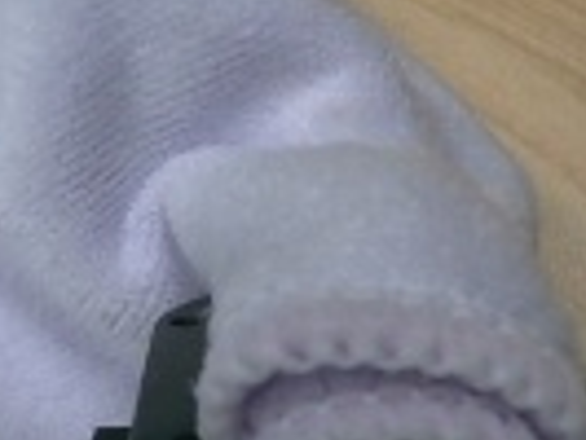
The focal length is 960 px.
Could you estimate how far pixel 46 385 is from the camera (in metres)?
0.104

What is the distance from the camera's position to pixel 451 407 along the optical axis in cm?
6.4

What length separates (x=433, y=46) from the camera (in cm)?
15.4

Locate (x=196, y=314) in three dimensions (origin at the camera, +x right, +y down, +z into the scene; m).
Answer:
(-0.010, 0.010, 0.095)

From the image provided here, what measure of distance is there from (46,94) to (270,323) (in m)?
0.064

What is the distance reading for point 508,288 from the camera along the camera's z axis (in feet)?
0.232

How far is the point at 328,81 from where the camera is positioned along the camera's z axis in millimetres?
120

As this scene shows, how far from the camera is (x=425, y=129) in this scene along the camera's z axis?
0.394 ft

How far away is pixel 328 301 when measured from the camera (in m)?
0.067

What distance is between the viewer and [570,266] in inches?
5.21

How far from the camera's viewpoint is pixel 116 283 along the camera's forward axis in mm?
109

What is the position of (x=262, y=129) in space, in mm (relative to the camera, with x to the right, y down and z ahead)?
(-4, -11, 119)

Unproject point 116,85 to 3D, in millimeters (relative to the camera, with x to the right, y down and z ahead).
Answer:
(-22, -17, 122)
